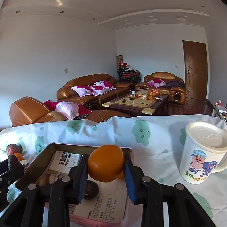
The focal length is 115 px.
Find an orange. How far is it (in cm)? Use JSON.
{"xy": [106, 163], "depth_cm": 9.9}
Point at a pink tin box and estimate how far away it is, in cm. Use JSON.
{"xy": [103, 222], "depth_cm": 9.8}
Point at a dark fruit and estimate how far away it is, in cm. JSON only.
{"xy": [91, 189], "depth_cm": 16.9}
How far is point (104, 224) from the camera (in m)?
0.099
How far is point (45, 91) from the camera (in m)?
2.300
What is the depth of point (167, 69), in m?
3.216
